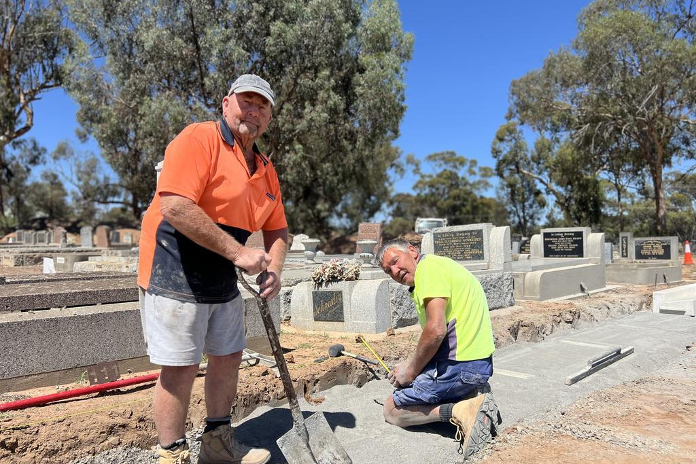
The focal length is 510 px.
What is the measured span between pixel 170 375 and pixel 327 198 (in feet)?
93.3

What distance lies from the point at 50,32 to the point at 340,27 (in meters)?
20.5

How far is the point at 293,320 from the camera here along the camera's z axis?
7.09 meters

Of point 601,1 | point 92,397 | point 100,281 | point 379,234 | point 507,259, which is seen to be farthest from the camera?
point 601,1

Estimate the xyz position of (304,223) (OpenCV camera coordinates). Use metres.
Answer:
(-2.73, -0.52, 32.09)

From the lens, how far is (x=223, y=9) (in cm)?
2091

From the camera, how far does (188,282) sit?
235 cm

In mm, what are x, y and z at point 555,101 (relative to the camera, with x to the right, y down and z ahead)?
(12382, -7782, 30281)

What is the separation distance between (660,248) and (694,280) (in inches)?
67.8

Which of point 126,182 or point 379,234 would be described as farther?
point 126,182

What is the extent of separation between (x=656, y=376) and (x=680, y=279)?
10900mm

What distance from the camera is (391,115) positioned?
22094mm

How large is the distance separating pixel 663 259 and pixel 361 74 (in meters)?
13.5

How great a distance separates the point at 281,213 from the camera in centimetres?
299

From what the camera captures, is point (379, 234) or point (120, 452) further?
point (379, 234)

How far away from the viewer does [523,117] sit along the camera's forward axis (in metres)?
34.4

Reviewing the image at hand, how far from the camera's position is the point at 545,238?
14.3 m

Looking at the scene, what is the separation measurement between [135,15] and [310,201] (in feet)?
44.6

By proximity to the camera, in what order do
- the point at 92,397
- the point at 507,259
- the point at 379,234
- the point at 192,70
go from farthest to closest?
the point at 192,70 > the point at 379,234 > the point at 507,259 > the point at 92,397

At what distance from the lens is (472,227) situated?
9.83 m

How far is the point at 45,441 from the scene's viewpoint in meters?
2.76

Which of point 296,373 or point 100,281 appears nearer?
point 296,373

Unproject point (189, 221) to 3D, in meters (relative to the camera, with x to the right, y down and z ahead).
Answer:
(-0.69, -0.05, 2.22)
